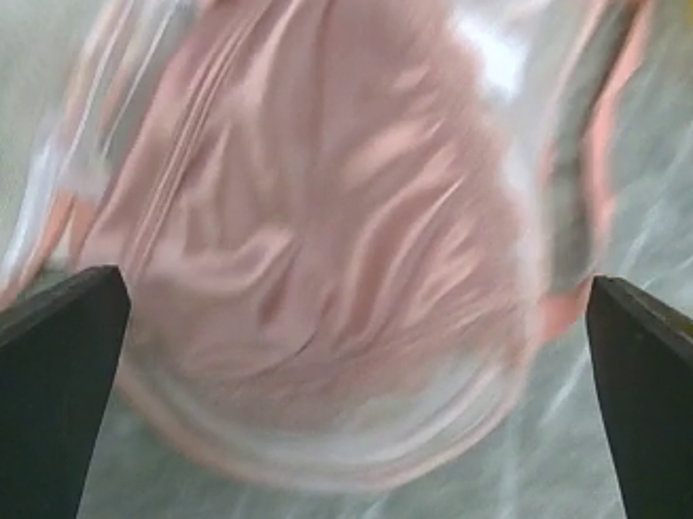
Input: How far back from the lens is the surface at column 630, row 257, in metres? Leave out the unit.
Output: 0.380
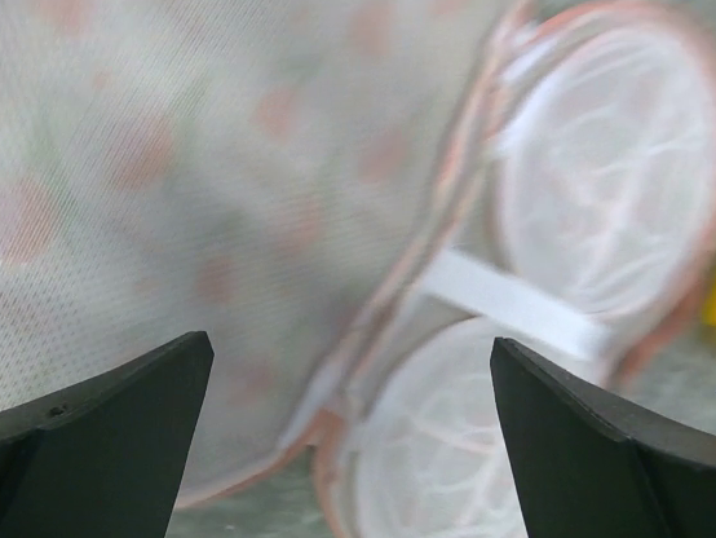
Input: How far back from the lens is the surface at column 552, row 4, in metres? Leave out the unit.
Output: 0.247
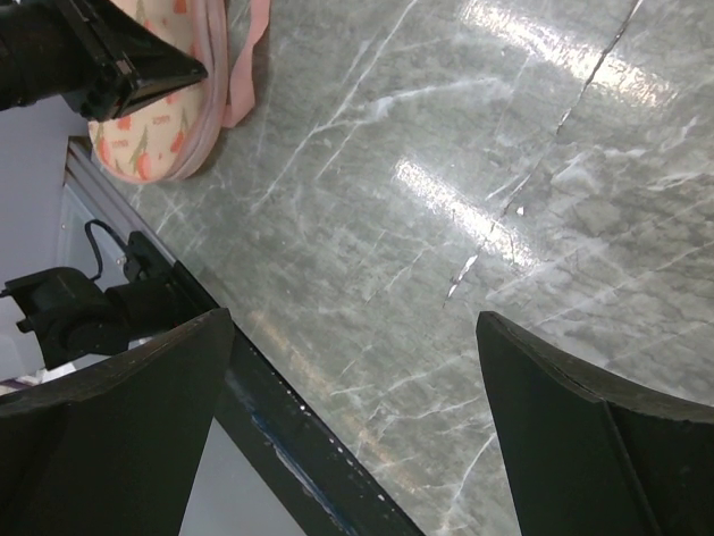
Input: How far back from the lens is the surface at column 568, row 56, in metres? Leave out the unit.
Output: 0.234
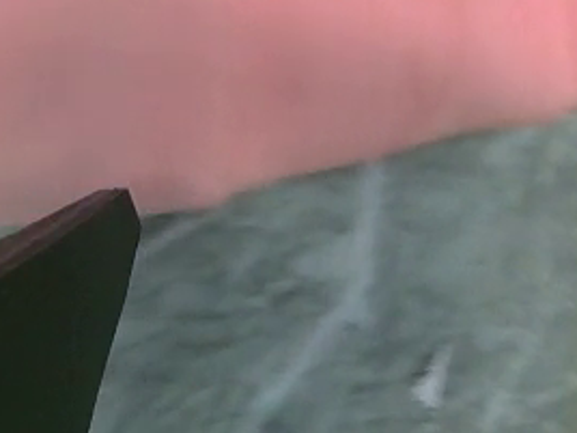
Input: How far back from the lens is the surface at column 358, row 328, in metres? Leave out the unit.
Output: 0.255
